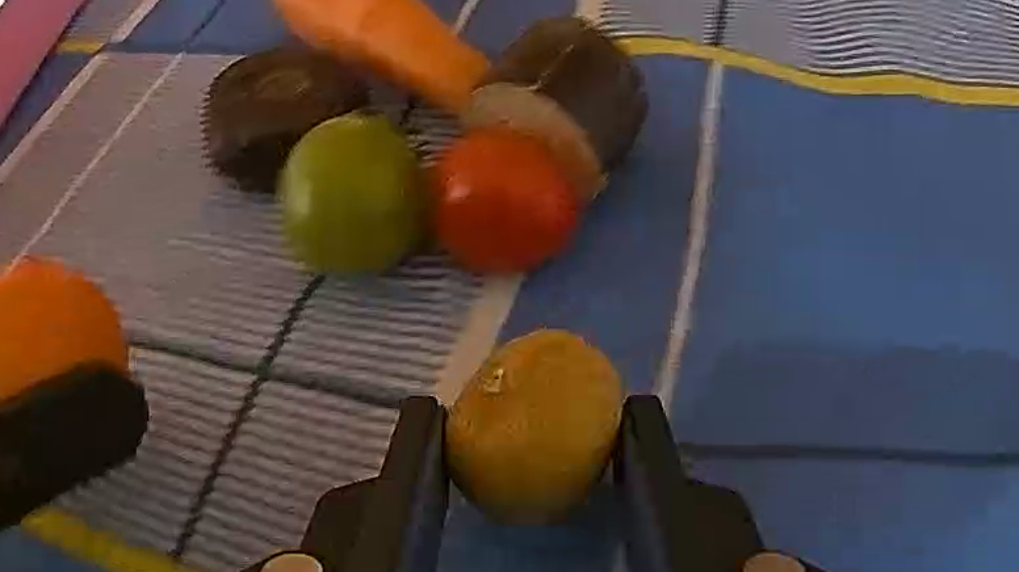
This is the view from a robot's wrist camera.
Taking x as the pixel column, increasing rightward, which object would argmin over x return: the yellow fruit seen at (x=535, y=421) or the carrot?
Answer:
the carrot
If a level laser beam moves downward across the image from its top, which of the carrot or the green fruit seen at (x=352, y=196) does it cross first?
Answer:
the carrot
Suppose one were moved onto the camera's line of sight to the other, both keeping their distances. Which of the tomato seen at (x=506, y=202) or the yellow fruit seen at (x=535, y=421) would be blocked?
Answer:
the tomato
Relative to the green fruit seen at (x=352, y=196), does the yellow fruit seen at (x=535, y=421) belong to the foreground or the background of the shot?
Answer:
the foreground
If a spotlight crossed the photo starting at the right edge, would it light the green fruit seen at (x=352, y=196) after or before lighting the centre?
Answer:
after
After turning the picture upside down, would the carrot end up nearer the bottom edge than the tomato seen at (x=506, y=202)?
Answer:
yes
